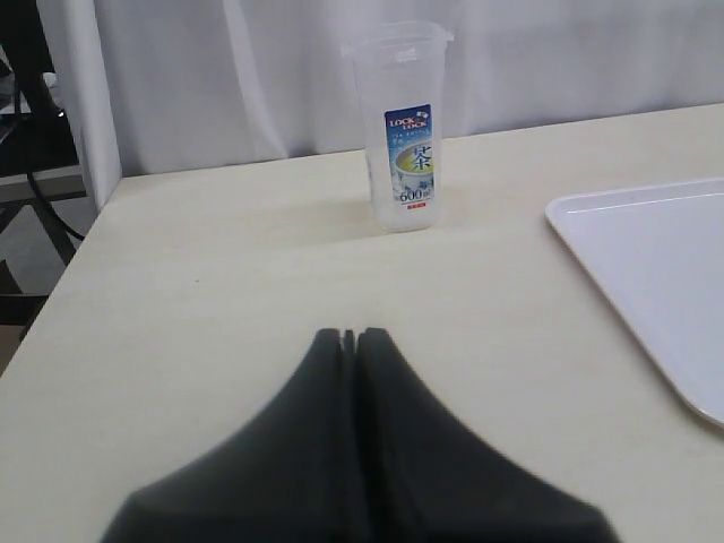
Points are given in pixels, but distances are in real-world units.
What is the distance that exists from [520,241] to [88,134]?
461 millimetres

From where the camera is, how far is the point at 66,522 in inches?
11.83

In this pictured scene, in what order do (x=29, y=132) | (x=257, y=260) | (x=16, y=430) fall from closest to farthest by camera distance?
(x=16, y=430) → (x=257, y=260) → (x=29, y=132)

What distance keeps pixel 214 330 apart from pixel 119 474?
0.402 feet

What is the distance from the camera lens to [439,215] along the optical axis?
527 mm

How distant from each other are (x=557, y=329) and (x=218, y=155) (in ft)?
1.464

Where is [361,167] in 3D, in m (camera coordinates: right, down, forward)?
(0.002, -0.090, 0.638)

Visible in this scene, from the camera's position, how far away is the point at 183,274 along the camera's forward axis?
0.490m

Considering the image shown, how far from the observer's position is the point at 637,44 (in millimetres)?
651

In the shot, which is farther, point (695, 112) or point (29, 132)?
point (29, 132)

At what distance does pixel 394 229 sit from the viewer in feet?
1.676

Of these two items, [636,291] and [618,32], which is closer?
[636,291]

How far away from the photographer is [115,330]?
43.3cm

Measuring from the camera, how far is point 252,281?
0.470 metres

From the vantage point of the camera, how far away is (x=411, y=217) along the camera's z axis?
1.650 feet

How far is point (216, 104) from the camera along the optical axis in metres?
0.631

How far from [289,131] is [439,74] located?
10.29 inches

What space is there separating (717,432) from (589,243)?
7.48 inches

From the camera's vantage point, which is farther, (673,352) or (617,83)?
(617,83)

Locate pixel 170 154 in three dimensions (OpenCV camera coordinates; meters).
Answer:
(-0.225, -0.109, 0.662)

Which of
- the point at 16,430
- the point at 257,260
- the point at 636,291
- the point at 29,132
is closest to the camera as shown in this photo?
the point at 16,430

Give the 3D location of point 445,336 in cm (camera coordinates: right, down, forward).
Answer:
(6.0, 6.3, 39.0)

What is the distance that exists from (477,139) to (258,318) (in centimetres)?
37.7
